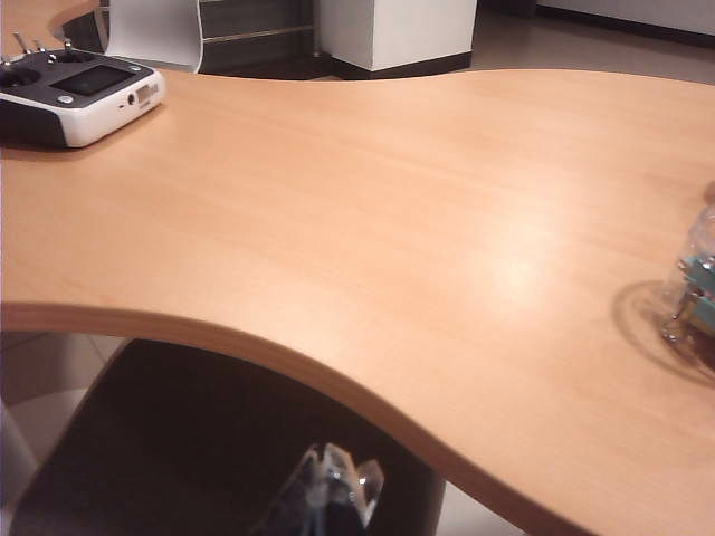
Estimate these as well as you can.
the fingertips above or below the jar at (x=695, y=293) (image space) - Below
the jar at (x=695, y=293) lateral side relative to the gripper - Right
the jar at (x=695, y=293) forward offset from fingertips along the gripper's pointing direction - 192 mm
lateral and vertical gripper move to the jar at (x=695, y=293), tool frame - Right: 200 mm, down: 78 mm
